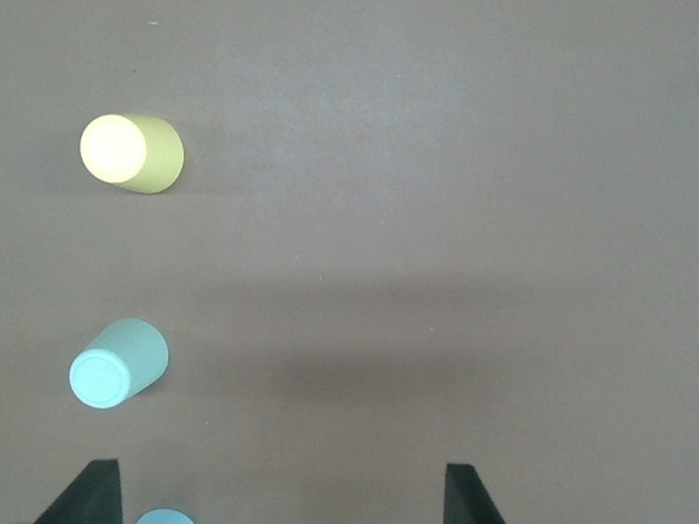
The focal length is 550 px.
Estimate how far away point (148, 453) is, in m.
0.589
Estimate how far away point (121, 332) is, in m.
0.534
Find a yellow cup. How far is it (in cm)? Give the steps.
Position in the image: (130, 151)
Edges: (131, 114), (131, 190)
Apparent span = 190 - 114 = 76 px
Actual span ≈ 6.4 cm
Distance from the camera = focal length * actual span / apparent span = 550 * 6.4 / 76 = 46.3 cm
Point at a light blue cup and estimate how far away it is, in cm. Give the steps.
Position in the image: (127, 358)
Edges: (74, 392), (160, 334)
Apparent span = sqrt((160 - 74)^2 + (392 - 334)^2) = 104 px
Actual span ≈ 9.8 cm
Distance from the camera = focal length * actual span / apparent span = 550 * 9.8 / 104 = 51.8 cm
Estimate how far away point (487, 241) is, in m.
0.542
